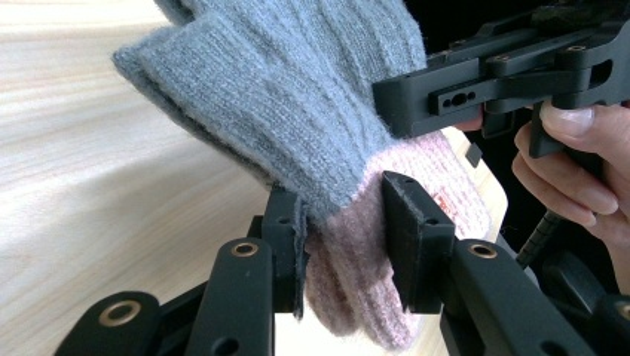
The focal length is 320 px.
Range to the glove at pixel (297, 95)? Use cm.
8.8
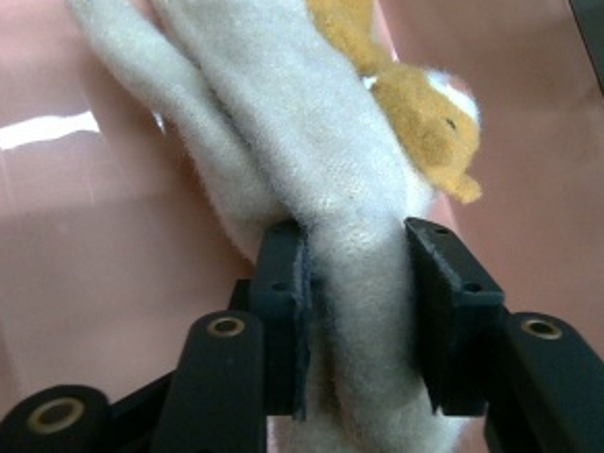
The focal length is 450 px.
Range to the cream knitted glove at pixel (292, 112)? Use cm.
9.9
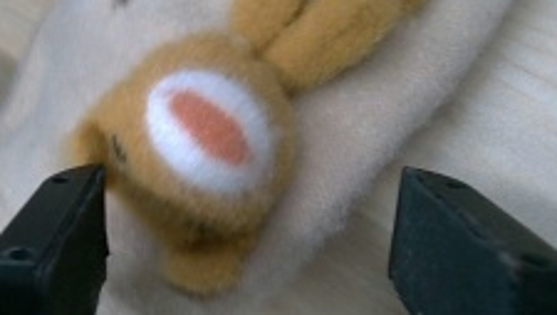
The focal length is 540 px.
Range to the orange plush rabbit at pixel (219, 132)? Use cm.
9.6
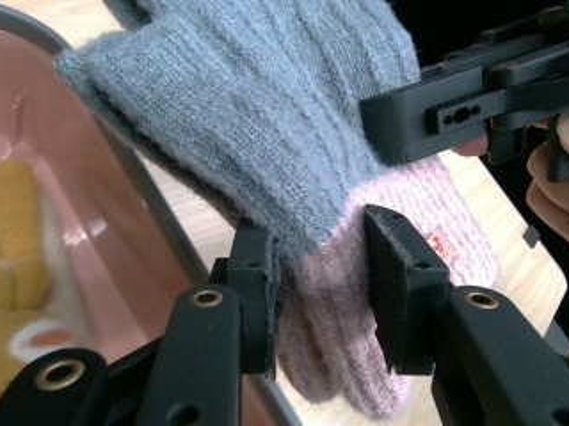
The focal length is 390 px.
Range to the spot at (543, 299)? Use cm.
48.3
